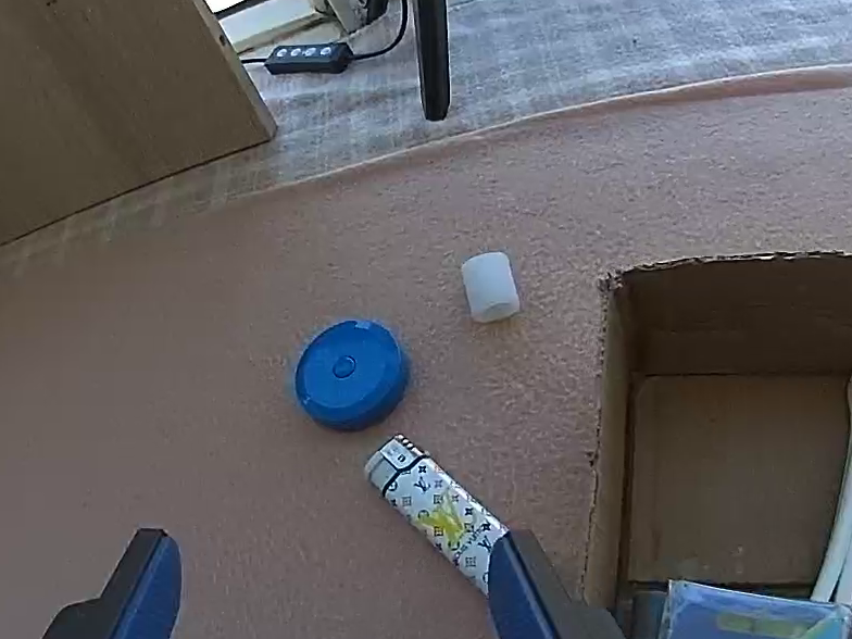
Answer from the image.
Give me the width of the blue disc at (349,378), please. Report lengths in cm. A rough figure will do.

around 5 centimeters

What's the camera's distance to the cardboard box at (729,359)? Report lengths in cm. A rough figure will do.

around 21 centimeters

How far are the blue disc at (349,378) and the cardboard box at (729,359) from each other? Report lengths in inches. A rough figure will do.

around 6 inches

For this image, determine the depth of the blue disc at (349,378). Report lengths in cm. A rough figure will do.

around 29 centimeters

